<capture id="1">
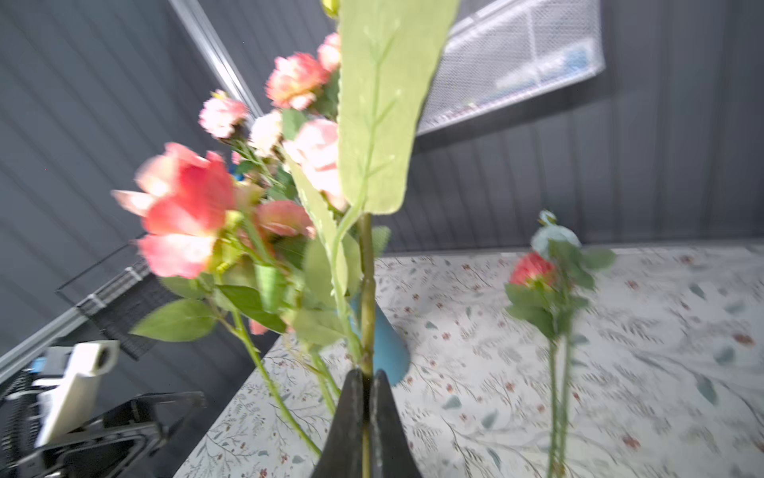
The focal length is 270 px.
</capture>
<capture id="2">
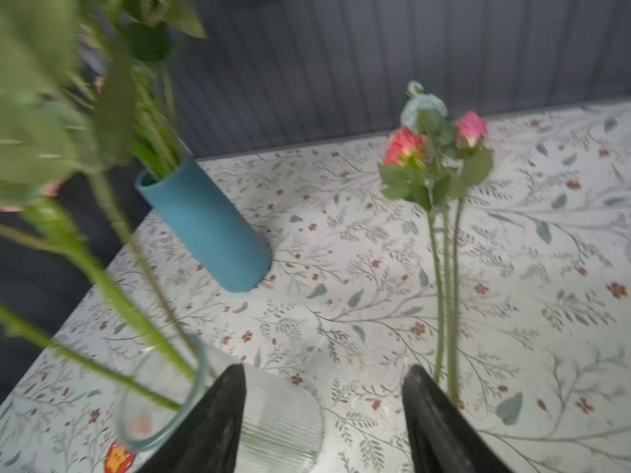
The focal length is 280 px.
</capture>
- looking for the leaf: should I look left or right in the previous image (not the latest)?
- left
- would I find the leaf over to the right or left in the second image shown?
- right
